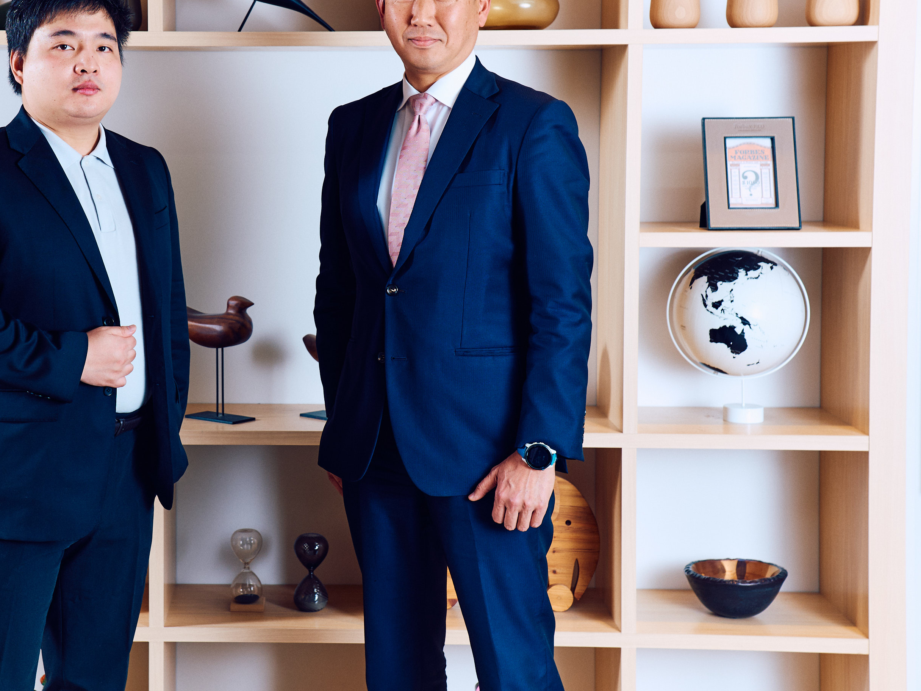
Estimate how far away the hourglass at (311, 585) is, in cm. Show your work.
Edges: (311, 532), (311, 611)
True span ~ 17.0 cm
Apparent span = 611 - 532 = 79 px
Focal length ~ 1890 px
Distance = focal length * true span / apparent span = 1890 * 17.0 / 79 = 406.7 cm
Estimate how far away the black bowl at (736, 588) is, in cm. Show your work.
Edges: (684, 571), (787, 571)
True span ~ 21.8 cm
Apparent span = 787 - 684 = 103 px
Distance = focal length * true span / apparent span = 1890 * 21.8 / 103 = 400.0 cm
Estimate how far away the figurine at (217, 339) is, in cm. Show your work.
Edges: (229, 297), (232, 424)
True span ~ 26.5 cm
Apparent span = sqrt((232 - 229)**2 + (424 - 297)**2) = 127 px
Distance = focal length * true span / apparent span = 1890 * 26.5 / 127 = 394.4 cm
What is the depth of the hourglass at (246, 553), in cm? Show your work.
Edges: (246, 528), (246, 611)
True span ~ 17.4 cm
Apparent span = 611 - 528 = 83 px
Distance = focal length * true span / apparent span = 1890 * 17.4 / 83 = 396.2 cm
